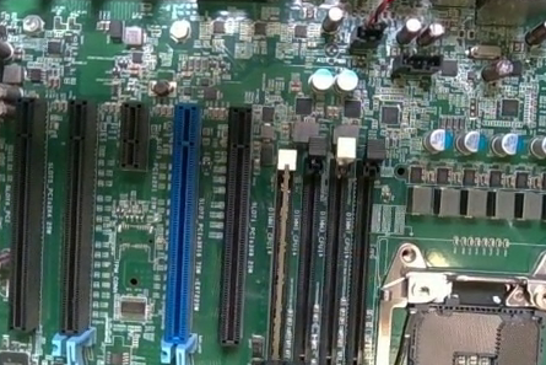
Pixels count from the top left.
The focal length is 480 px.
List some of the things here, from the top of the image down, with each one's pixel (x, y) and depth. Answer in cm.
silver capacitor: [334, 17], 17.7 cm
silver capacitor: [412, 27], 17.5 cm
silver capacitor: [434, 32], 17.5 cm
silver capacitor: [499, 69], 17.6 cm
black RAM slot: [134, 116], 18.2 cm
silver capacitor: [468, 143], 17.9 cm
silver capacitor: [506, 144], 17.9 cm
black PCIe slot: [313, 166], 17.5 cm
black PCIe slot: [28, 188], 18.7 cm
black RAM slot: [237, 208], 18.5 cm
black PCIe slot: [76, 252], 18.5 cm

